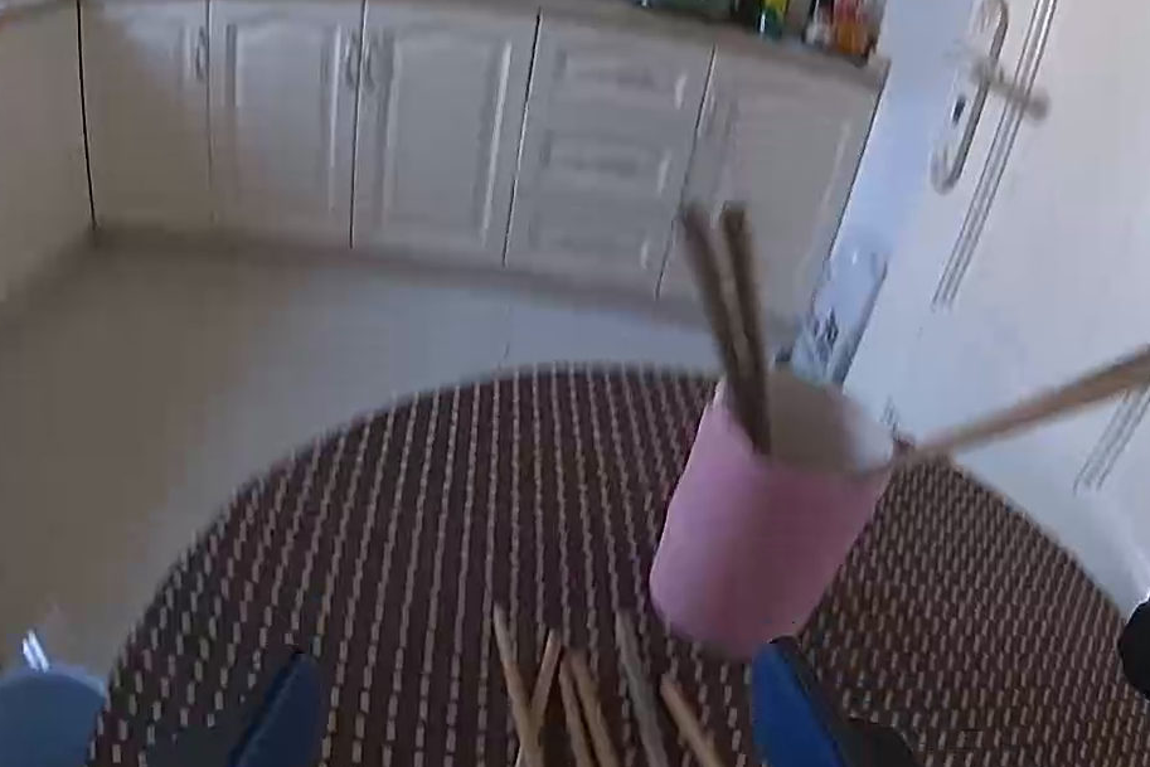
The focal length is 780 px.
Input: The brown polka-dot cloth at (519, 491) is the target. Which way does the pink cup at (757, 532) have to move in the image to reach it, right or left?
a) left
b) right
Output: a
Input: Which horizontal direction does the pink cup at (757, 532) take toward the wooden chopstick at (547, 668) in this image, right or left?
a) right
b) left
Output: b
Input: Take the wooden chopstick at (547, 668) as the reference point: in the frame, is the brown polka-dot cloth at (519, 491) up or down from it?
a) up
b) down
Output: a
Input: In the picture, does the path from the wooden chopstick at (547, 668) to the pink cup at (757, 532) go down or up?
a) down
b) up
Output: b
